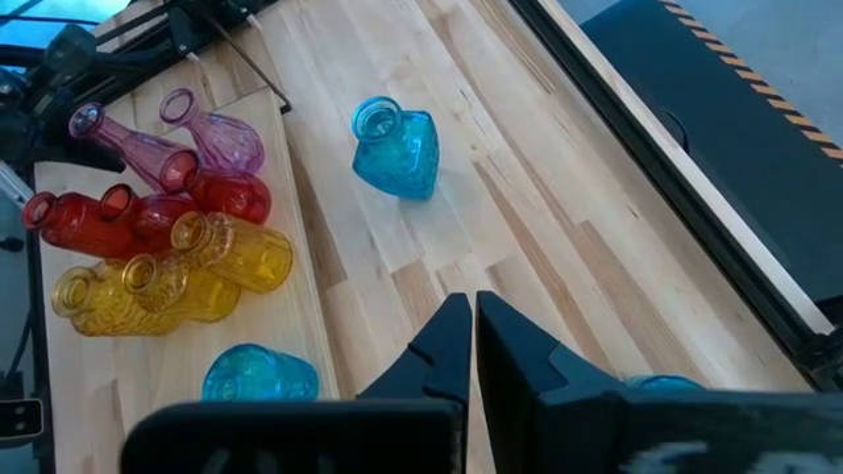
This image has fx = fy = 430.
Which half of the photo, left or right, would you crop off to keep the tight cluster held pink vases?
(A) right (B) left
A
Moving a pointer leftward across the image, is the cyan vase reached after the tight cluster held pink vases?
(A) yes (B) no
B
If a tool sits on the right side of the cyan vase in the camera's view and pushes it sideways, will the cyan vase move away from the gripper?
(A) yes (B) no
A
